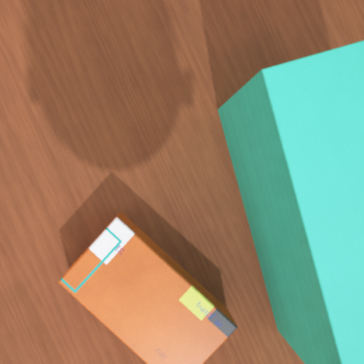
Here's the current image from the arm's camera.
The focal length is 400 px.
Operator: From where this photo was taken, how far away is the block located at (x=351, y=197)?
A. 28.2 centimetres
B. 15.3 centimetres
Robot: B.
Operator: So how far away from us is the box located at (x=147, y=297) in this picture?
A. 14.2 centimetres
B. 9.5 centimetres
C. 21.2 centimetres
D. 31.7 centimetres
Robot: C.
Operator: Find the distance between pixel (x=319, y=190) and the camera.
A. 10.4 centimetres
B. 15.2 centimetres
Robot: B.
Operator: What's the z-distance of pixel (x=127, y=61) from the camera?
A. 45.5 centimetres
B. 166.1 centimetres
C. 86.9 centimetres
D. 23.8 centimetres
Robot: D.
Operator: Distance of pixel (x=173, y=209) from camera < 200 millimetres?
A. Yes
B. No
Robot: B.
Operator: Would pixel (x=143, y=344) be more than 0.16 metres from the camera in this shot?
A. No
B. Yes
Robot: B.
